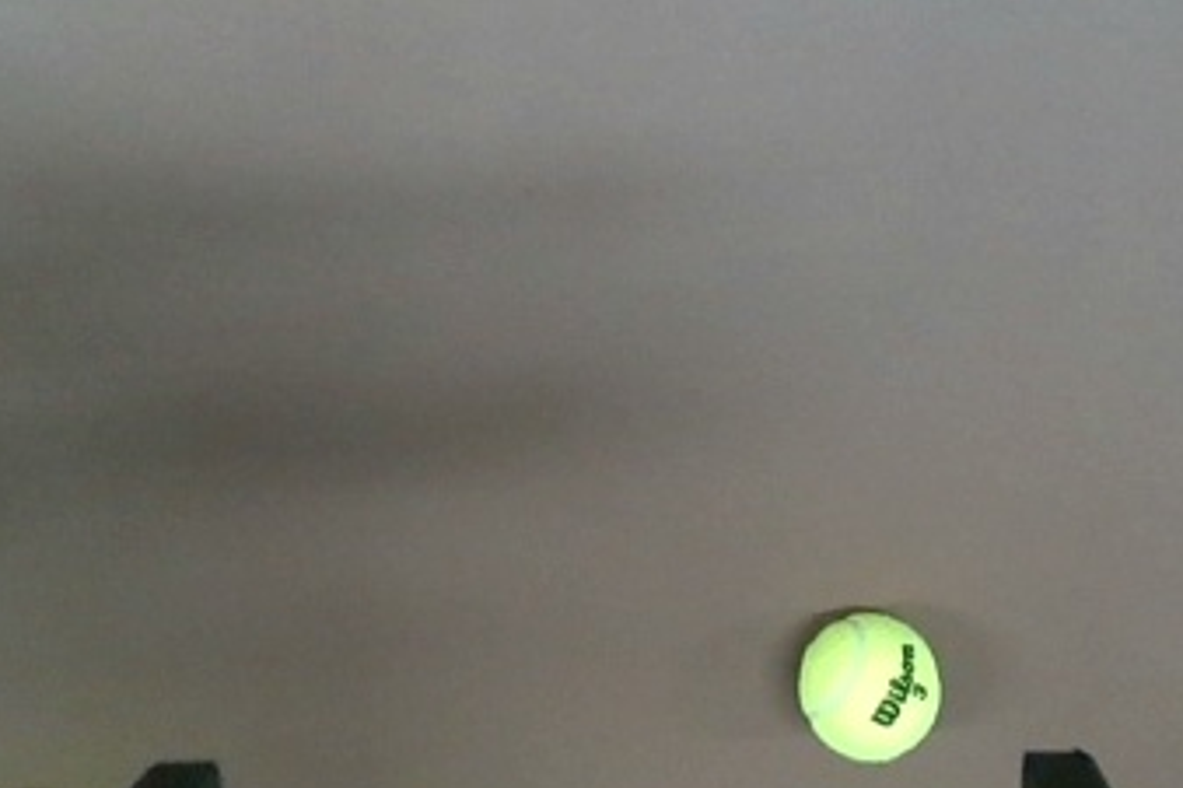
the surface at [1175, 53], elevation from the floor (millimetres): 0
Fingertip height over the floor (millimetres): 482
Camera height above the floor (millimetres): 626
